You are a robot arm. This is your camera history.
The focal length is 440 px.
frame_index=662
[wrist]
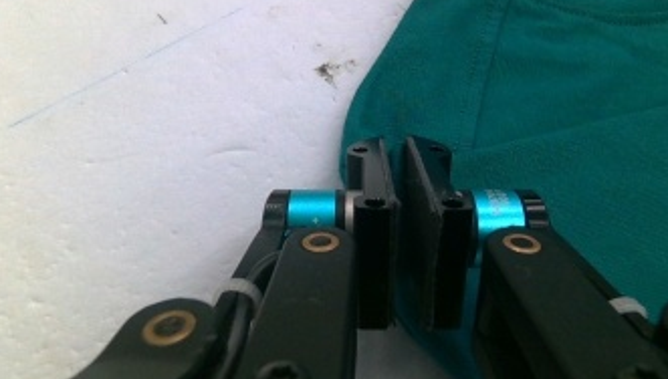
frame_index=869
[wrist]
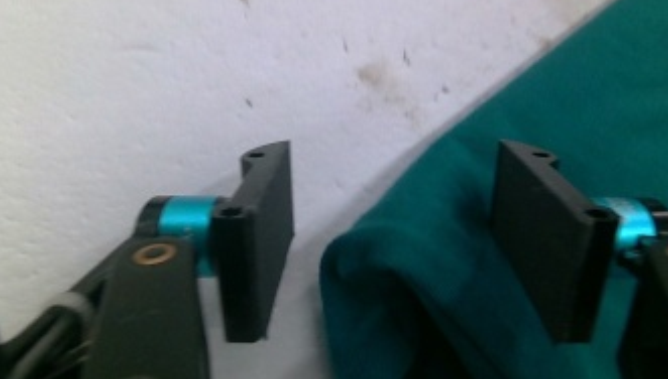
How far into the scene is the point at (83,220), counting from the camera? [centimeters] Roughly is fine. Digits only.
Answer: 10
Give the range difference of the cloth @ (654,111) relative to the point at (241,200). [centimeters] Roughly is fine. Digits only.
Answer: 6
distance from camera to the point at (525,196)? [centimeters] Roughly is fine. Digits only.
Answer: 9
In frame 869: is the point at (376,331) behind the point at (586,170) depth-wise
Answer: No
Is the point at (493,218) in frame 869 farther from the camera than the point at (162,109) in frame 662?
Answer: No
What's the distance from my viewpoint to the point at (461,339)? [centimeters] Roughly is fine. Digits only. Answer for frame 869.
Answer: 9
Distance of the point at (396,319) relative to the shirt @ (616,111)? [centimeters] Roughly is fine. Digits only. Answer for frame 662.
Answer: 9
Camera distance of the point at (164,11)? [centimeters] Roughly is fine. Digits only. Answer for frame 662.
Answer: 15
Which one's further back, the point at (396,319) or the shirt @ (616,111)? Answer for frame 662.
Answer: shirt @ (616,111)
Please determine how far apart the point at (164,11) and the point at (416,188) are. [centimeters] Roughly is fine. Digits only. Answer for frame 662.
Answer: 11
